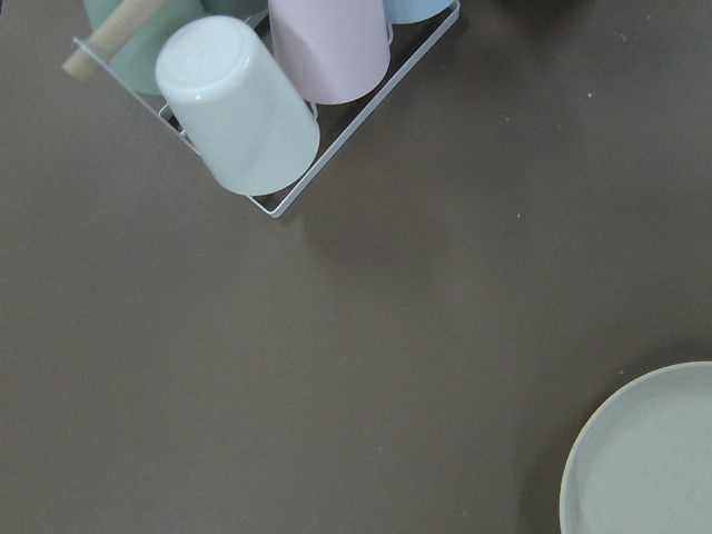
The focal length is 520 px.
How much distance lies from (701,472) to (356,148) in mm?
331

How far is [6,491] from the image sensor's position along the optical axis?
397mm

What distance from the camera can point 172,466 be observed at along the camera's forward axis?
1.263 ft

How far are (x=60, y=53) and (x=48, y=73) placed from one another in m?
0.020

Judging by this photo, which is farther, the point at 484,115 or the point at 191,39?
the point at 484,115

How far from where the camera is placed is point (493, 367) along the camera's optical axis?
0.370 m

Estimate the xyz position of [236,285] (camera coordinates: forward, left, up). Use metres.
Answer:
(0.398, 0.092, -0.012)

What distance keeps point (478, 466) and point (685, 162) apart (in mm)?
265

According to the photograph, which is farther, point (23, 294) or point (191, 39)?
point (23, 294)

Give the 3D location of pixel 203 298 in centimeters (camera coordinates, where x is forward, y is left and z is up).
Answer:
(40.0, 11.9, -2.2)

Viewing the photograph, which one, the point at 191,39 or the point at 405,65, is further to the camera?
the point at 405,65

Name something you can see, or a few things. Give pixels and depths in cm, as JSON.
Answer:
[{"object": "round off-white plate", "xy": [650, 456], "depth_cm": 34.7}]

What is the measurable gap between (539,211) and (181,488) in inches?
13.13

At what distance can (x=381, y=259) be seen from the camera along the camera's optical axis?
15.32 inches

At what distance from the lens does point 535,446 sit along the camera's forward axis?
36.0 cm

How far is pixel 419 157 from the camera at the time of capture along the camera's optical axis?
1.302ft

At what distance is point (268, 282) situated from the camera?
0.396 m

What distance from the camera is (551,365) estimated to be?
36.6 cm
